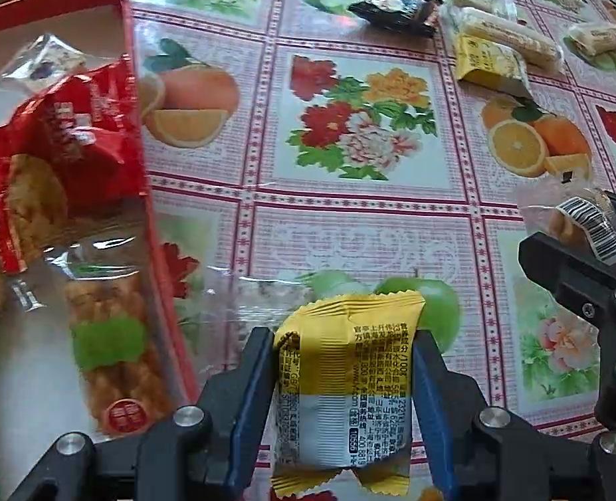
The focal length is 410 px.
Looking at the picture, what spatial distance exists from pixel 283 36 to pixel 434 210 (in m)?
0.16

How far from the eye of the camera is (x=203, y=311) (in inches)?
6.97

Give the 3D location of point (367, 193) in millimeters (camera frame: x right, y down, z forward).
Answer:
(31, -29, 209)

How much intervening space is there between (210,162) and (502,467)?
18.6 cm

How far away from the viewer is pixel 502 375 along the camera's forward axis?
17.4 centimetres

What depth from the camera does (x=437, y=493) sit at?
15.0 cm

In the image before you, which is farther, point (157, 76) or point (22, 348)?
point (157, 76)

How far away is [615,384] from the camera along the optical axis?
0.226 feet

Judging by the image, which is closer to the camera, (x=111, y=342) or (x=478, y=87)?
(x=111, y=342)

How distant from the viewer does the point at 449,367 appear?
0.576ft

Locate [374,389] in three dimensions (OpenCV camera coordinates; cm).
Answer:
(1.9, 4.0, 11.2)

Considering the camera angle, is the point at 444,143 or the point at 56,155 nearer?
the point at 56,155

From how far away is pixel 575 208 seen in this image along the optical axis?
0.391ft

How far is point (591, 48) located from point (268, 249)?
336 mm

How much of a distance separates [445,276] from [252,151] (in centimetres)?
11.9

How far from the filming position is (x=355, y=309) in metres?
0.12

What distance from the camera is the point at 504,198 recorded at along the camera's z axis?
21.4 centimetres
